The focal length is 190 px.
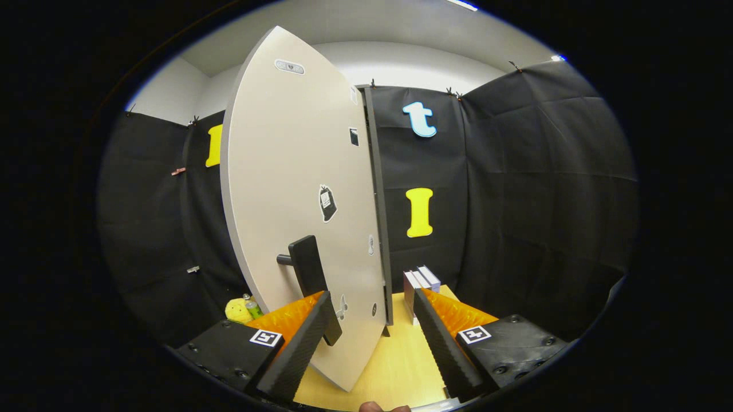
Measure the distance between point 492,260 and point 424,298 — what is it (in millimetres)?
1026

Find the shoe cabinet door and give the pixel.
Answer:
(298,194)

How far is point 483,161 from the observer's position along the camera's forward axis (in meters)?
0.870

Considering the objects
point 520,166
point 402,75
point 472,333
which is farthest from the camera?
point 402,75

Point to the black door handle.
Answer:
[309,280]

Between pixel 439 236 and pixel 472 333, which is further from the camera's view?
pixel 439 236

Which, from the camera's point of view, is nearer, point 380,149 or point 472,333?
point 472,333

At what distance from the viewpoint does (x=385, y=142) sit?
0.913m

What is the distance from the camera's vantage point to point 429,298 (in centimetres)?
12.4

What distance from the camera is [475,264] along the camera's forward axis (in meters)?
0.993

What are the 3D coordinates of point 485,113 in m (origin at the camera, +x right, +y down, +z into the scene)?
(0.642, -0.640, 0.750)

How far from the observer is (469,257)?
102.0cm

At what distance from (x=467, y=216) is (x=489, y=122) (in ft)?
2.132

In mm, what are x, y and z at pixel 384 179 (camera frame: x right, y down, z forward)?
(73, -201, 947)

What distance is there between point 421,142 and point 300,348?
105.4 cm

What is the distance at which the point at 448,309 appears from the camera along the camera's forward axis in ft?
0.339

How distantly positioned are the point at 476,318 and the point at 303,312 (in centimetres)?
11.5

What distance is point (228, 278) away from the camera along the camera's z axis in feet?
2.682

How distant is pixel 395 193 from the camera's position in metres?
0.963
